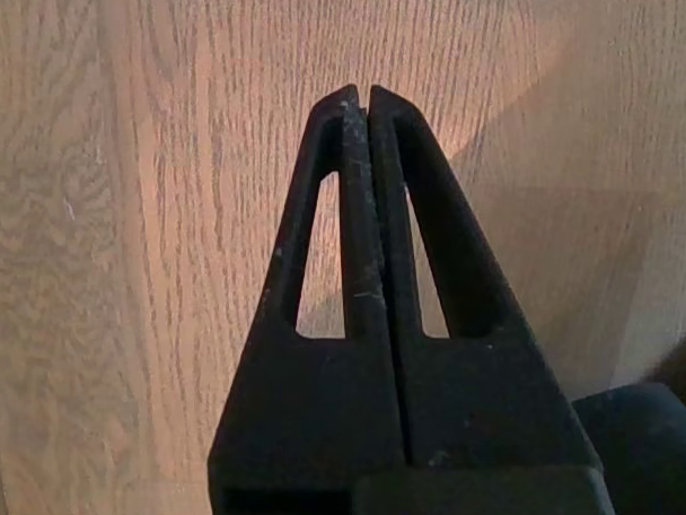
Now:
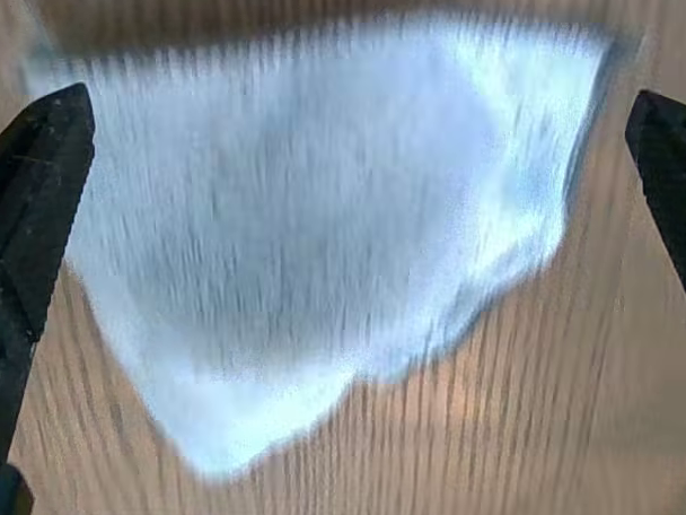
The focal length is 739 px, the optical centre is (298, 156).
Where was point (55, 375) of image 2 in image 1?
out of view
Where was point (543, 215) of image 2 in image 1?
out of view
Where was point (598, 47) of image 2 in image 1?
out of view
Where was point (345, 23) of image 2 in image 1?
out of view
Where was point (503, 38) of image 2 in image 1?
out of view
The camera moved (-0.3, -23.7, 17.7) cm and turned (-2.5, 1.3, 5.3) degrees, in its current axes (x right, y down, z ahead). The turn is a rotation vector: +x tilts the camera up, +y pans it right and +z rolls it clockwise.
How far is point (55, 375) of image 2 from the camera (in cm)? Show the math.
Match in image 1: out of view, so can't triangulate
Estimated depth ~ 24.9 cm
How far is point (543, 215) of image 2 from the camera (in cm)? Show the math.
Match in image 1: out of view, so can't triangulate
Estimated depth ~ 22.0 cm
